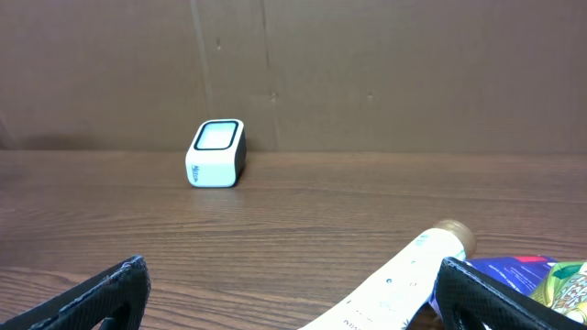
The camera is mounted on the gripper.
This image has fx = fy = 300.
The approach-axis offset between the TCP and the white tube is 10.2 centimeters.
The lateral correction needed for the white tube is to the right.
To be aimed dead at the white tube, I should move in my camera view down.
